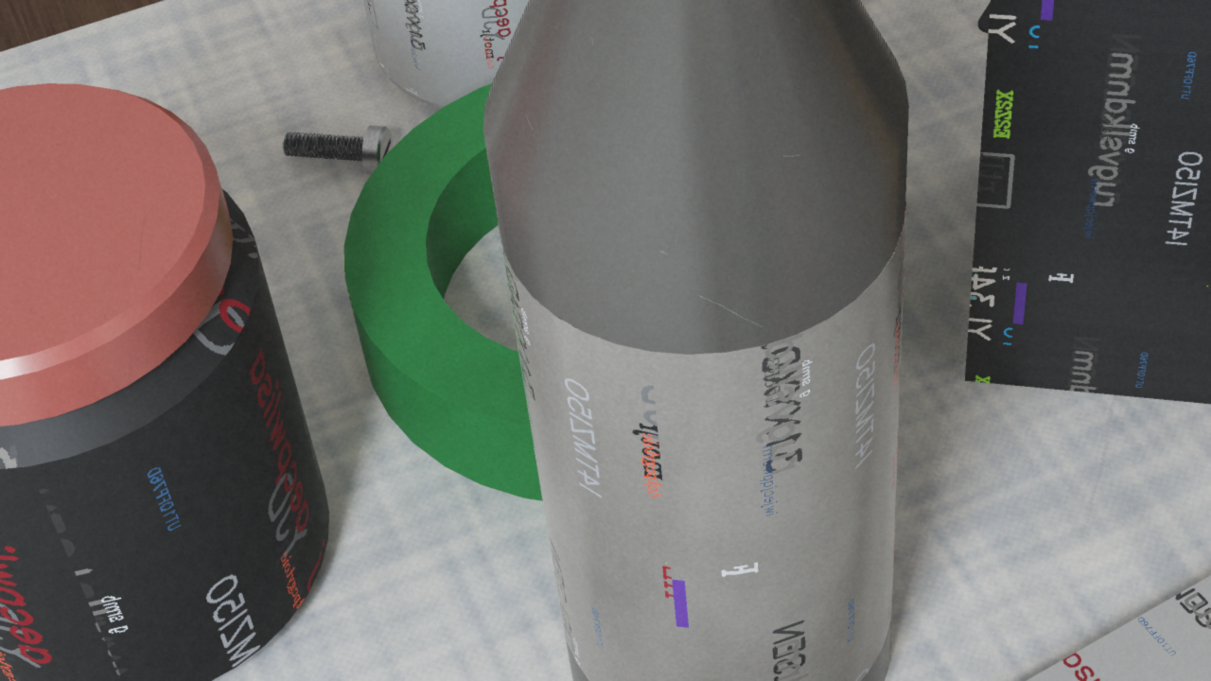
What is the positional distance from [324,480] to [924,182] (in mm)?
153

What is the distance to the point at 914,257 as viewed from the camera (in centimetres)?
47.4

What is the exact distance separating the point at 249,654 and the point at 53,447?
0.246 feet

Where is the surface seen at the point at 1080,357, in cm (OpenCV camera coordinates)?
(9.7, 0.4, 43.6)

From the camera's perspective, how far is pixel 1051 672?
382 millimetres

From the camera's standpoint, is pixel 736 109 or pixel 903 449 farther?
pixel 903 449

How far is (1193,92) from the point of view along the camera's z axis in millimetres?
380

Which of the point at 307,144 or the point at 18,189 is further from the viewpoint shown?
the point at 307,144

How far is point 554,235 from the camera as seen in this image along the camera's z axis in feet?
0.973

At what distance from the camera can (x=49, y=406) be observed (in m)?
0.346

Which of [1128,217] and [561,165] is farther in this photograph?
[1128,217]

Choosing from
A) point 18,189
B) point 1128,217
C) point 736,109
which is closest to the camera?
point 736,109

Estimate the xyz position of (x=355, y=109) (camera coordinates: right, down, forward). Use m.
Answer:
(-0.061, -0.056, 0.523)

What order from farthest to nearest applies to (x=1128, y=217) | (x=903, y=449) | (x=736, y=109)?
(x=903, y=449)
(x=1128, y=217)
(x=736, y=109)

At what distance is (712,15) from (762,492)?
0.274ft

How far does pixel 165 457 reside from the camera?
14.26 inches

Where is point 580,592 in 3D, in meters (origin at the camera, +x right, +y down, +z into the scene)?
(-0.004, 0.043, 0.366)

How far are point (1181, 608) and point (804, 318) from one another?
0.126 metres

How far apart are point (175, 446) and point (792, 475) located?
0.352 feet

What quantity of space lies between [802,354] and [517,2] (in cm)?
20.2

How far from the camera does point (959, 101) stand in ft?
1.665

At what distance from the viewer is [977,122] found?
502mm

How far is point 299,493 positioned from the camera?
15.95 inches
